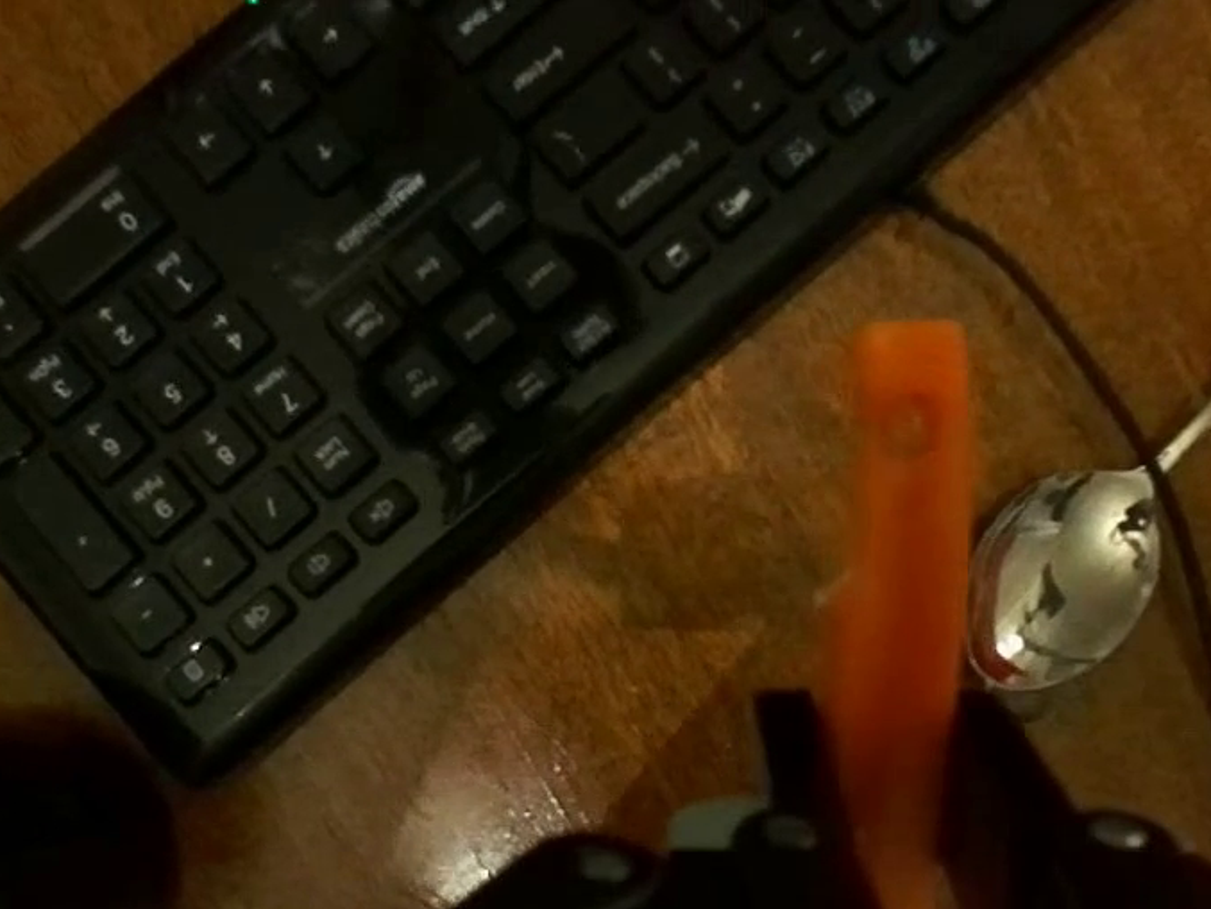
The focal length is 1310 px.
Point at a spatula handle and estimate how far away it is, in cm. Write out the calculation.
Position in the image: (909, 439)
Endpoints: (825, 620), (966, 635)
Apparent span = sqrt((966 - 825)**2 + (635 - 620)**2) = 142 px
Real span ~ 1.6 cm
Distance from the camera = focal length * real span / apparent span = 1310 * 1.6 / 142 = 14.8 cm
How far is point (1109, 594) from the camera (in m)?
0.32
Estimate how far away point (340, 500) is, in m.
0.31
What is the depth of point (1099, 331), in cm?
33.8
